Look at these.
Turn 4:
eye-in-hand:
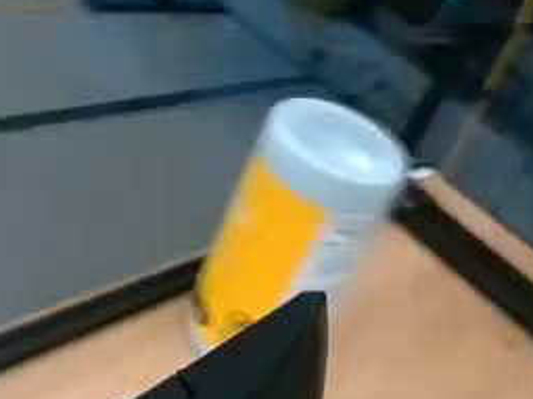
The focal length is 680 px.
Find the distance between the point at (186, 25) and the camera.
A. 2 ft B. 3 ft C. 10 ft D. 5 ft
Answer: C
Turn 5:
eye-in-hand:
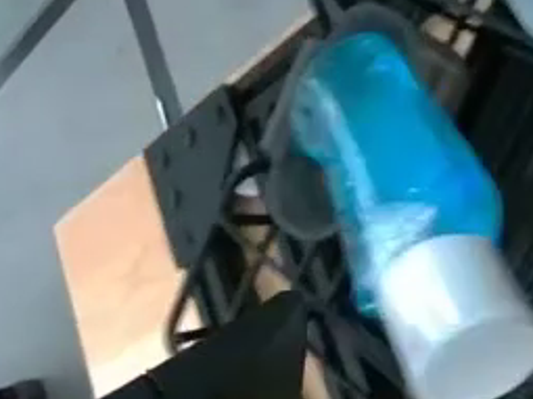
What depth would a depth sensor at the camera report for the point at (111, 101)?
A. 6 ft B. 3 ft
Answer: A
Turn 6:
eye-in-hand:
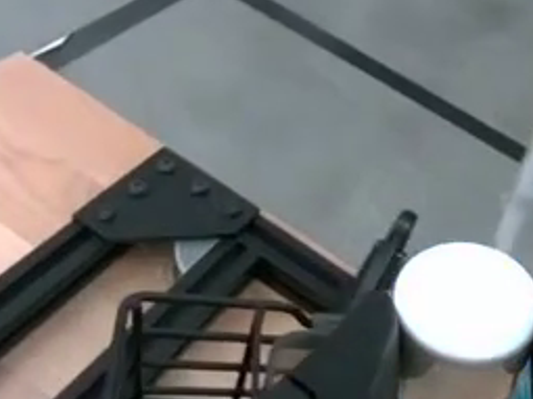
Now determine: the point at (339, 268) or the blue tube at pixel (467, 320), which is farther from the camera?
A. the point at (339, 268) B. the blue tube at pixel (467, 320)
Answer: A
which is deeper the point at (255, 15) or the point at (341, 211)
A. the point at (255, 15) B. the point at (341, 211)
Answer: A
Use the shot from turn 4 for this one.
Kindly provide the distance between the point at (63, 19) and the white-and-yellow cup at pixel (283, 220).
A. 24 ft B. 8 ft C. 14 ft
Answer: B
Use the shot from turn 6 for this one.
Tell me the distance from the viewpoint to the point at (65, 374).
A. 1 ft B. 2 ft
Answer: A
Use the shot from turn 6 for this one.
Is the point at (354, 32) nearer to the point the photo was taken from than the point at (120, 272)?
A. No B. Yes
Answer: A
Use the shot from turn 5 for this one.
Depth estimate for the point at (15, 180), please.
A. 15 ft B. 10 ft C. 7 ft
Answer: C
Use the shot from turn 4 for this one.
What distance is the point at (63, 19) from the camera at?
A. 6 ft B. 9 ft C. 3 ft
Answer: B
